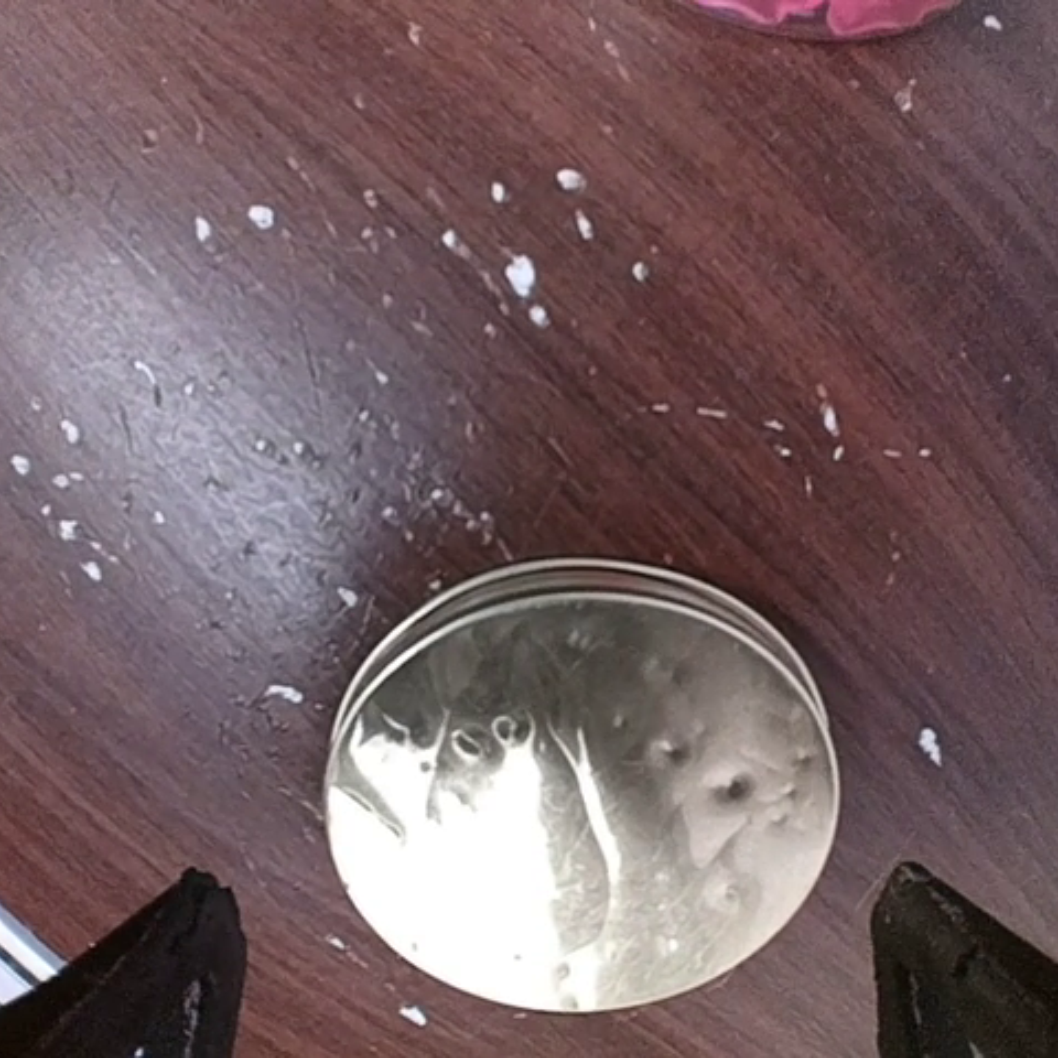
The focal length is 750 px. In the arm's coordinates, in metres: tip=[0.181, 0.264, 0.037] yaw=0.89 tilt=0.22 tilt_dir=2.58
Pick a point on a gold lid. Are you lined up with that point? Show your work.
Gold lid: at (580, 781)
Spot straight below the gripper: (556, 858)
Error right in the picture ≈ 0.004 m
Error up in the picture ≈ 0.014 m
Picture right, in the arm's axes = (cos(yaw), sin(yaw)) = (cos(0.89), sin(0.89)) = (0.629, 0.777)
Picture up, in the arm's axes = (-sin(yaw), cos(yaw)) = (-0.777, 0.629)
Move = error right × picture right + error up × picture up = 0.004 × (0.629, 0.777) + 0.014 × (-0.777, 0.629) = (-0.008, 0.012) m
New position = tip + move = (0.181, 0.264) + (-0.008, 0.012) = (0.173, 0.276) m
Length of the move = √((-0.008)² + 0.012²) = 0.014 m
Lined up (within 0.02 m)? 0.014 < 0.02, so yes
